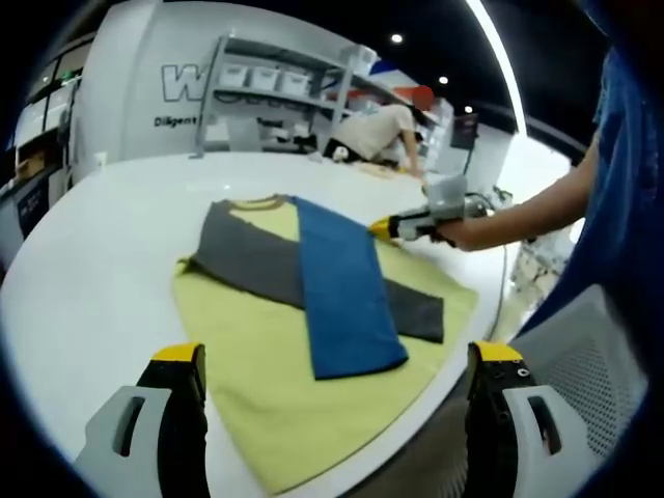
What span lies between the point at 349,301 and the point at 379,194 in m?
0.578

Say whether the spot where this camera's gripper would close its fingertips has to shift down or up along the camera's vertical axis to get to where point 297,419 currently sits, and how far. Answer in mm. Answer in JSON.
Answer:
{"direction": "down", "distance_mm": 69}

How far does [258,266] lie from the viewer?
0.839ft

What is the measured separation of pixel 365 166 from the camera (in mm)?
1198

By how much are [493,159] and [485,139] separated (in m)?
0.548

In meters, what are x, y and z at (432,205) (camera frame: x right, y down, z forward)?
(0.153, -0.069, 0.328)

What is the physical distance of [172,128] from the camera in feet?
5.563

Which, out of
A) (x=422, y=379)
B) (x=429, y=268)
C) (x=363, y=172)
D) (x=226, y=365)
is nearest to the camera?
(x=226, y=365)

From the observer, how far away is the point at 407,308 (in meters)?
0.252

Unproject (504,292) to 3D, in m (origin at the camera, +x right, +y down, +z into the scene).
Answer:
(0.340, 0.088, 0.346)

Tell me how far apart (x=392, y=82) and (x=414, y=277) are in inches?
177.44

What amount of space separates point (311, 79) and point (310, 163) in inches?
93.77

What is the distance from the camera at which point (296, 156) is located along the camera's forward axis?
1.168 m

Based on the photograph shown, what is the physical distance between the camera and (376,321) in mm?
222

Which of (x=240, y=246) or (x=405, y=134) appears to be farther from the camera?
(x=405, y=134)

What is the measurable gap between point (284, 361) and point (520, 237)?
0.384 meters

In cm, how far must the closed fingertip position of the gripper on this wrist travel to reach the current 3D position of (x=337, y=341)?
7.3

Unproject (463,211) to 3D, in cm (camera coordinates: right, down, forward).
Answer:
(20.8, -6.2, 31.7)

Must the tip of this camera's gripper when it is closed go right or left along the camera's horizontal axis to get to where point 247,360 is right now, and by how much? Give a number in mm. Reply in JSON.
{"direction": "left", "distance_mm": 69}

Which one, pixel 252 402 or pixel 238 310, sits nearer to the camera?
pixel 252 402

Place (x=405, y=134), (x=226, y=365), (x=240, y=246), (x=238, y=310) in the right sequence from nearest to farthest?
1. (x=226, y=365)
2. (x=238, y=310)
3. (x=240, y=246)
4. (x=405, y=134)

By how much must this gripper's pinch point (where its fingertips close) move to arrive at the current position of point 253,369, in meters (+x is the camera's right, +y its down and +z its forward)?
(-0.063, 0.044, 0.021)

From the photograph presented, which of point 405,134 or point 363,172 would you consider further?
point 405,134

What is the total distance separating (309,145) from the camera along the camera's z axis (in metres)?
2.294

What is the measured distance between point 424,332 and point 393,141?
76.53 inches

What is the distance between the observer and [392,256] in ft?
1.188

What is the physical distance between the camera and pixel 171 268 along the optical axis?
21.1 cm
